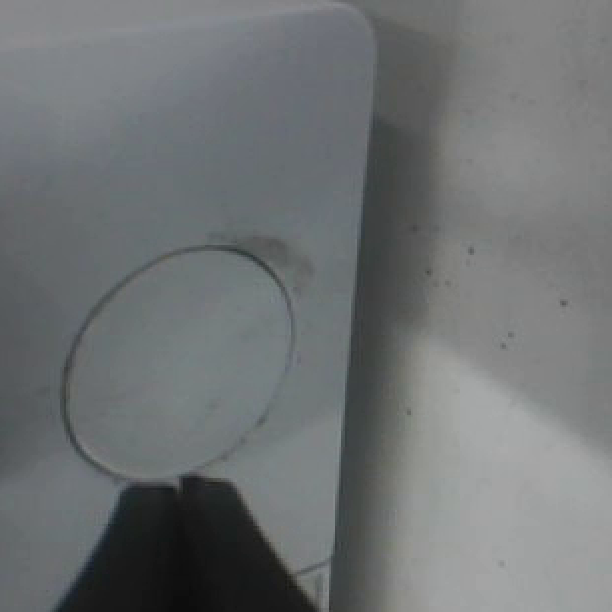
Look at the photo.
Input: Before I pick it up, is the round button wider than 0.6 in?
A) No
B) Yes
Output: B
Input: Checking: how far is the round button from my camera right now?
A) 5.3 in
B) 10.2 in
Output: A
